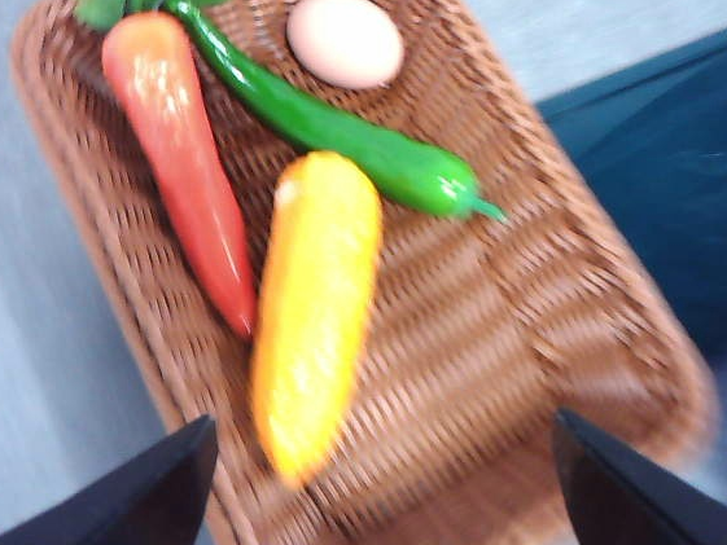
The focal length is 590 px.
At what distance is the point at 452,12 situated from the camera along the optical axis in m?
0.284

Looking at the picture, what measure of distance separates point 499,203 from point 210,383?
157 millimetres

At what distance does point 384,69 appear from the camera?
298mm

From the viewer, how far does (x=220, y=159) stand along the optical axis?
305 millimetres

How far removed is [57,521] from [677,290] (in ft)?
1.021

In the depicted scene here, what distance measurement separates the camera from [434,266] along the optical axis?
0.981ft

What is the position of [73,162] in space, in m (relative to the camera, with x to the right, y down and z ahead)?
(-0.117, -0.045, 0.246)

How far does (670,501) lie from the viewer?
82 millimetres

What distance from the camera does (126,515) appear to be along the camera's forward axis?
88mm

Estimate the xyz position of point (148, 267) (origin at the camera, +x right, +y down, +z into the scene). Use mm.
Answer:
(-87, -2, 243)

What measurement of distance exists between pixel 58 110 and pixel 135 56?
1.53 inches

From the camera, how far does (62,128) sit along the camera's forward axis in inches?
9.84

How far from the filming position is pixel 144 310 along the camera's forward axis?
23.0 centimetres

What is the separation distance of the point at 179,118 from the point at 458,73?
13.2 centimetres

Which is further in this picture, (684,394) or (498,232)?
(498,232)

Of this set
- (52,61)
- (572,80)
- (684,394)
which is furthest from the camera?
(572,80)

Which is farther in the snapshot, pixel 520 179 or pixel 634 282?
pixel 520 179

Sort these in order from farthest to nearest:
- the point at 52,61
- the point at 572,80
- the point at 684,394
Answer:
the point at 572,80 > the point at 52,61 > the point at 684,394

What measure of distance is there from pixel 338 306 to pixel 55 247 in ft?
0.515

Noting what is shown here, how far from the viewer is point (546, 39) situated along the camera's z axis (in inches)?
14.15

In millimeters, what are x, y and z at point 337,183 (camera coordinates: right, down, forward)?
(-11, -39, 260)

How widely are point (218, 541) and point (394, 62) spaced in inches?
9.12

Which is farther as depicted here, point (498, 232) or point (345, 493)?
point (498, 232)
